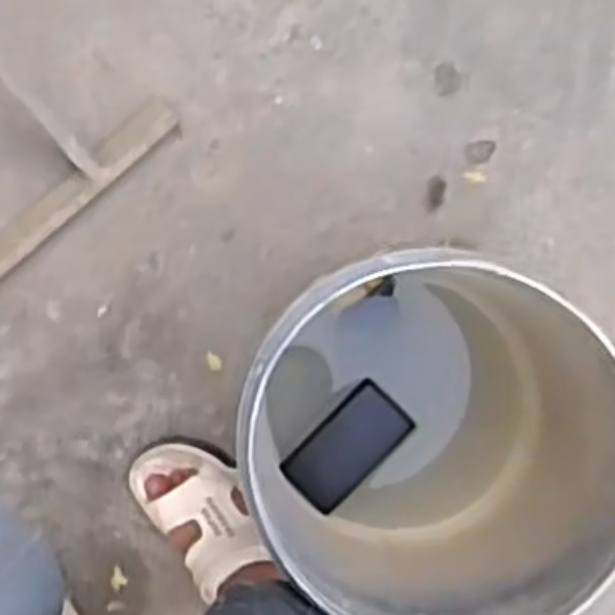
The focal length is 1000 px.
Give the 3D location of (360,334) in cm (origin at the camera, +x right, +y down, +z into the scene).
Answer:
(5.1, 2.5, 106.0)

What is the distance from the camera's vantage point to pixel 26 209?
3.572ft

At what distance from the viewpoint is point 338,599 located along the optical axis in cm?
82.6

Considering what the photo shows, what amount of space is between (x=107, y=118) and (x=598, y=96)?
0.546 metres

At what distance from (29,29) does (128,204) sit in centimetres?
23.4

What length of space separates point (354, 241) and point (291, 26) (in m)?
0.252

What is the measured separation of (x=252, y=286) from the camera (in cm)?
112.8

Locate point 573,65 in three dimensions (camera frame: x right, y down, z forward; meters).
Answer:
(0.291, -0.271, 1.141)

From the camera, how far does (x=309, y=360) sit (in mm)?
1055

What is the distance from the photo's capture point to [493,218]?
114.3 cm

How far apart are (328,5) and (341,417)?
0.455m

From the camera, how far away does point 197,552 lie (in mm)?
1079

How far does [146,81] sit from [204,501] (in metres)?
0.467

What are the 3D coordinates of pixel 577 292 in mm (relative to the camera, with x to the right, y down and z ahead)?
(285, -21, 1150)

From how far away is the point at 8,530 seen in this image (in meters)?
0.637

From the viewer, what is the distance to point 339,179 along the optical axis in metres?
1.136

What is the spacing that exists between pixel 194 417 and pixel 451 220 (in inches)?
14.11

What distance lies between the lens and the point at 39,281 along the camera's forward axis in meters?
1.113
